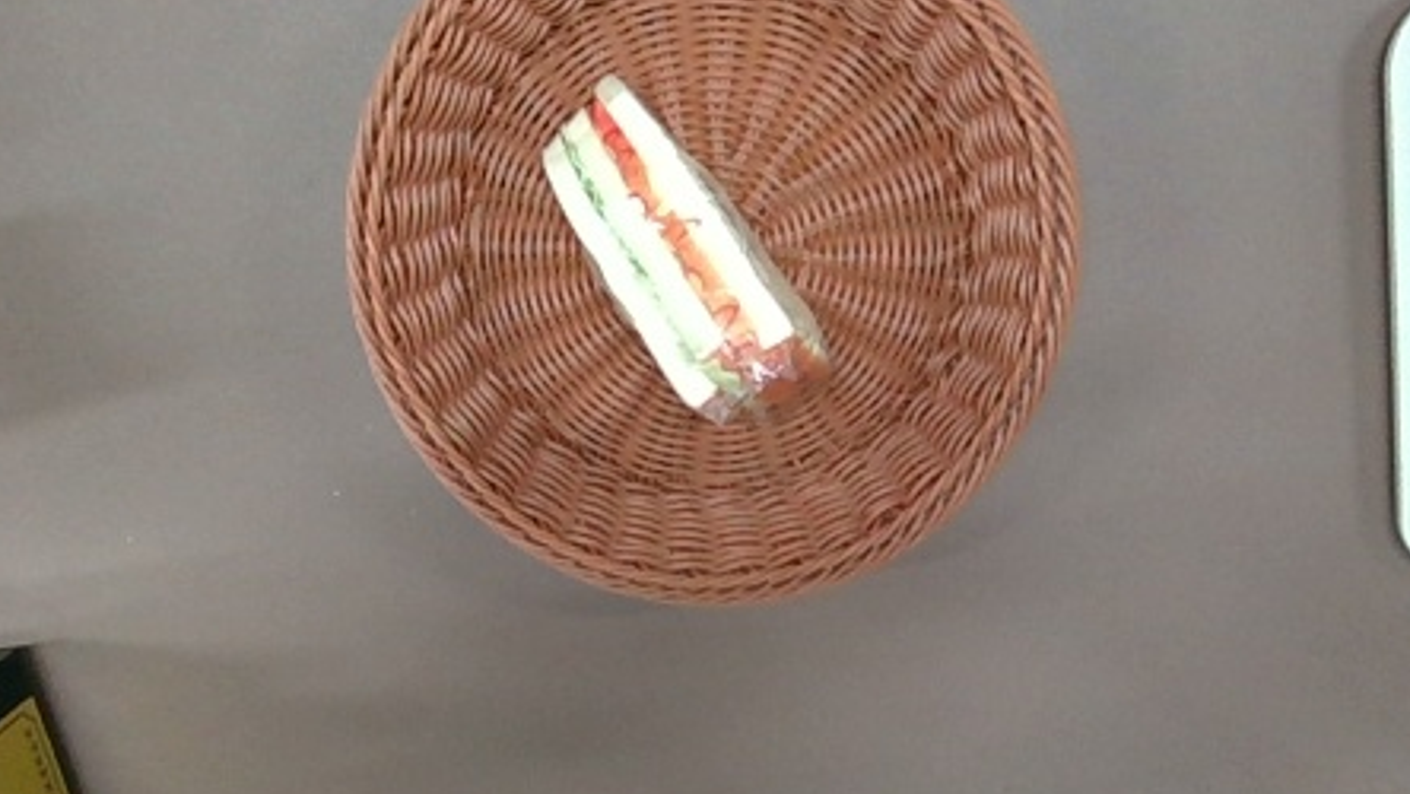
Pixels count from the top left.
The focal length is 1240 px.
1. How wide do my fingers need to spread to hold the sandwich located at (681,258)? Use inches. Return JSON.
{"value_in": 2.2}
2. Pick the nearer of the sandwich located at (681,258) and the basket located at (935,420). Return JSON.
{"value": "sandwich"}
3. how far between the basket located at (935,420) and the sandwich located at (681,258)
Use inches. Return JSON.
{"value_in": 5.8}
